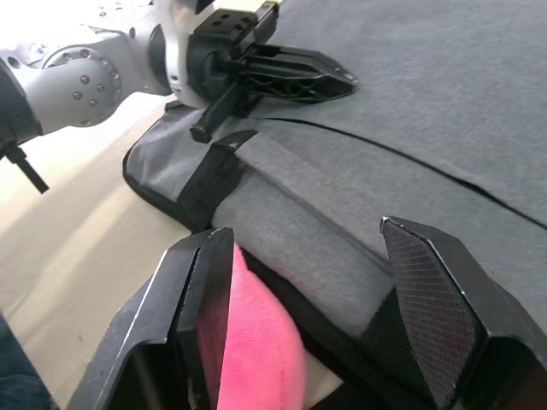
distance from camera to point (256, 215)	18.9 cm.
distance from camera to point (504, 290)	6.4 cm.
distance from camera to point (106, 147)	31.3 cm.
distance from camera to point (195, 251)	7.5 cm.
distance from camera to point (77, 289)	24.3 cm.
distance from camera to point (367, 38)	25.8 cm.
